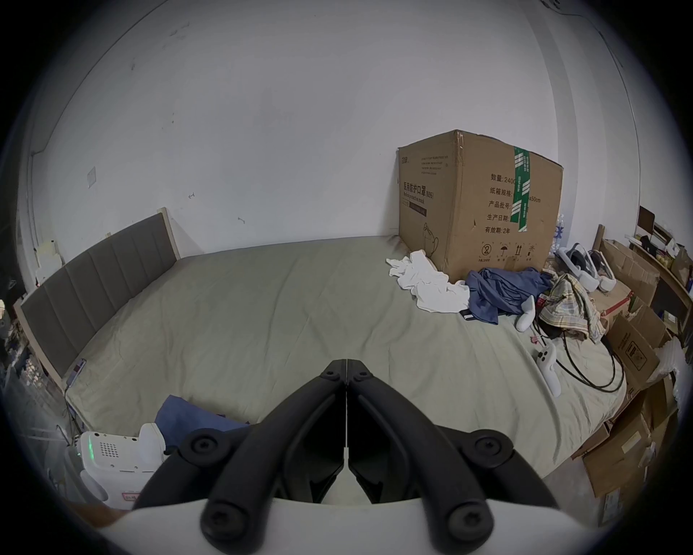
**Okay, how far behind pixel (410, 182) does pixel (286, 254) sit in cm? Answer in JSON.**
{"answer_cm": 13.8}

**So how far away from us is pixel (336, 130) in this picture in cm? Answer in JSON.**
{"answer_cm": 89.4}

**Please report the distance between the lens and pixel (282, 154). I need it in cm. Answer in JSON.**
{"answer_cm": 94.1}

**Estimate the camera's range to pixel (317, 176). I need it in cm. Answer in JSON.**
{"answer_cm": 101.4}

**please estimate depth for pixel (223, 216)
I need it in cm. Answer in JSON.**
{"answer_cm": 107.8}

**how far away is pixel (251, 275) from the camera in this shot
I need it in cm. Answer in JSON.**
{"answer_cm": 80.0}

